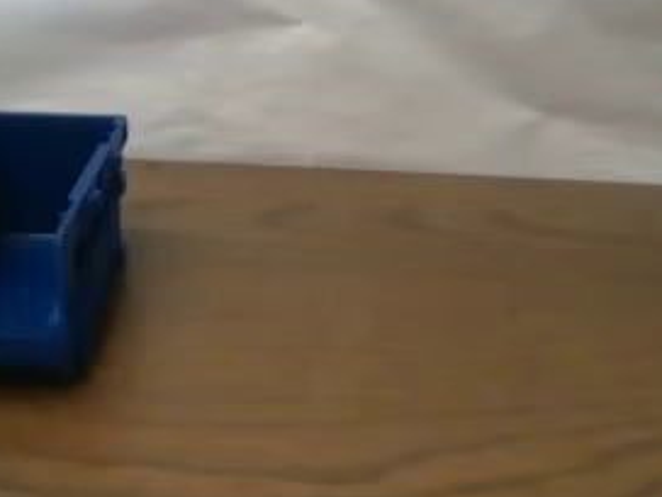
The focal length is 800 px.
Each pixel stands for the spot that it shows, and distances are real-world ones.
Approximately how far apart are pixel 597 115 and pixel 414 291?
0.722ft

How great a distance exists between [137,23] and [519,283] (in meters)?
0.307

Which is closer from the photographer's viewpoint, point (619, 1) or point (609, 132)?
point (619, 1)

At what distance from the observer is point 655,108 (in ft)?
1.920

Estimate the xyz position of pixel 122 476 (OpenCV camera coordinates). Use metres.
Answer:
(-0.086, 0.094, 0.325)

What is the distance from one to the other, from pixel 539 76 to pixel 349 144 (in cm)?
14.2

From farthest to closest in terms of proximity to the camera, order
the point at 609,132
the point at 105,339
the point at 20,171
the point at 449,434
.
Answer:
the point at 609,132, the point at 20,171, the point at 105,339, the point at 449,434

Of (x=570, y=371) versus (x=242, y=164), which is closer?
(x=570, y=371)

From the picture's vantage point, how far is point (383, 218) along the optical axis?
0.551 m

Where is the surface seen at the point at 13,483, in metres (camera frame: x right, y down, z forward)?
(-0.129, 0.096, 0.316)

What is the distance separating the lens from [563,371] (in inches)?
16.23

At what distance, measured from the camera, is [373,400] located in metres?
0.380

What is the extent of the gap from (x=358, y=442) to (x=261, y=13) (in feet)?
1.033

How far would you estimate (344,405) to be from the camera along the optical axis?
375 mm

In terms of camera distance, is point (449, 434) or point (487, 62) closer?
point (449, 434)

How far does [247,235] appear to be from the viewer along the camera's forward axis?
51.7 centimetres

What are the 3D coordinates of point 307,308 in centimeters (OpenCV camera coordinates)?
(-1.3, 3.4, 44.7)

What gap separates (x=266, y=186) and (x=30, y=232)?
0.564 feet

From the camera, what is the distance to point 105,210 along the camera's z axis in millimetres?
409

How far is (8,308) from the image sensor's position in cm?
42.0

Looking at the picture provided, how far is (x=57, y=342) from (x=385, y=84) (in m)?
0.315

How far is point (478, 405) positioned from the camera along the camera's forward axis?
38.3cm

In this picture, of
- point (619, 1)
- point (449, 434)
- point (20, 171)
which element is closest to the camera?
point (449, 434)
